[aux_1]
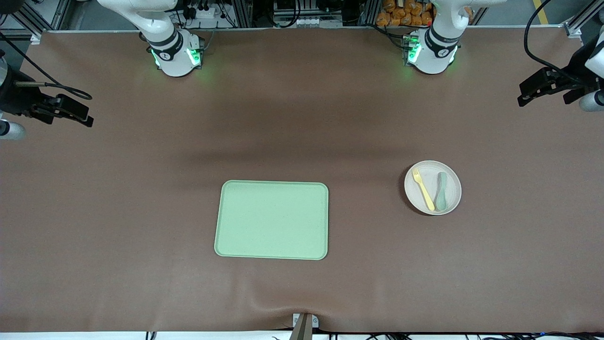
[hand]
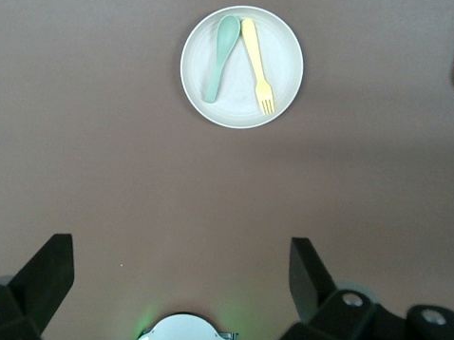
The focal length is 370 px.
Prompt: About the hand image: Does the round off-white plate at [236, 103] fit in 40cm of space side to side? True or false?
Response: true

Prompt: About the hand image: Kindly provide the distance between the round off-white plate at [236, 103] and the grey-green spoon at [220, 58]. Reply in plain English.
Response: Straight-line distance, the round off-white plate at [236, 103] to the grey-green spoon at [220, 58]: 8.3cm.

